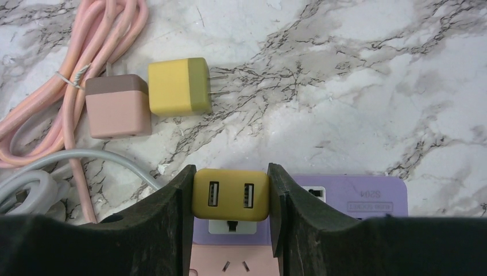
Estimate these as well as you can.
Comparing closeness to the camera, which of these claims is accurate: the yellow adapter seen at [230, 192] is nearer or the plug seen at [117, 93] is nearer?
the yellow adapter is nearer
Would shoving the plug rightward bring it closer to the middle of the picture?
yes
Is the right half of the image free of the purple socket strip?
no
Towing the yellow adapter and the purple socket strip away from the lens together, is the yellow adapter the trailing one?
yes
If a scanner moves across this frame right to left, which of the purple socket strip or the yellow adapter gets scanned earlier?
the purple socket strip
In a horizontally flipped copy of this photo, which side of the yellow adapter would the plug be on: right or left?
right
